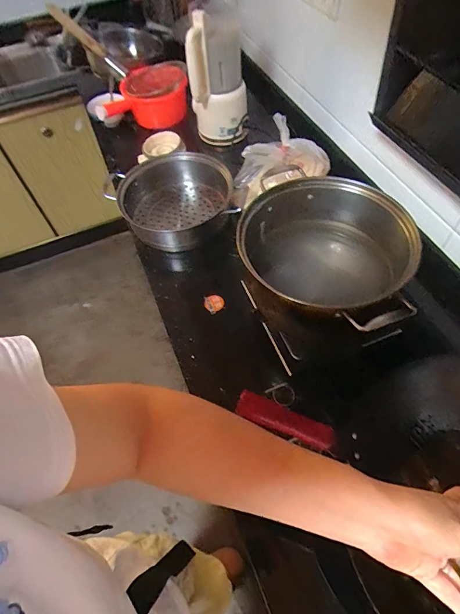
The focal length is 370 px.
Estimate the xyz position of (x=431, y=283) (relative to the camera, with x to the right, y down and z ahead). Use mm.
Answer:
(422, -49, 776)

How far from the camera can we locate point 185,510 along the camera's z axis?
128.0cm

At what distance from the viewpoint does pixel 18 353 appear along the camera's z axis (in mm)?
260

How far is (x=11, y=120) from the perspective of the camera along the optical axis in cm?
135.7

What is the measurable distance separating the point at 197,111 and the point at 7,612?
1.118 metres

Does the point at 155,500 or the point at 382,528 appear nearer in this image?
the point at 382,528

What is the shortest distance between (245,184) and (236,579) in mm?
1176

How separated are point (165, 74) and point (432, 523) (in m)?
1.232

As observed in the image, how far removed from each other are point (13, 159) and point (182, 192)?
0.962 metres

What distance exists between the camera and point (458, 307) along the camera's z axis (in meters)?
0.752

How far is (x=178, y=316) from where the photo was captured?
78.9 centimetres

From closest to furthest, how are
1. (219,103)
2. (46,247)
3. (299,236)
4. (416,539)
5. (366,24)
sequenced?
(416,539), (299,236), (366,24), (219,103), (46,247)

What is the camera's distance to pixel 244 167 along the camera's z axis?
913mm

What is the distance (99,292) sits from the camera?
5.747ft

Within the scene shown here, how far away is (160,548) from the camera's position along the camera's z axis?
54.2cm

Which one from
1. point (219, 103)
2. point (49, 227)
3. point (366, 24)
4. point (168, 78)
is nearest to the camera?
point (366, 24)

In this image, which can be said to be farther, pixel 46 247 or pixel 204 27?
pixel 46 247

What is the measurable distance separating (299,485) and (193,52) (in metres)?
0.933

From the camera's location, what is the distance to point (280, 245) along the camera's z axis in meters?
0.720

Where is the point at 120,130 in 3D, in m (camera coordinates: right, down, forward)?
(-0.362, -0.582, 1.221)

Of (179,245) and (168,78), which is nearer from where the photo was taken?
(179,245)

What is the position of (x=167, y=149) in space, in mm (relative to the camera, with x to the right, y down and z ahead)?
(-177, -445, 1047)

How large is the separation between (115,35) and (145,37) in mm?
114
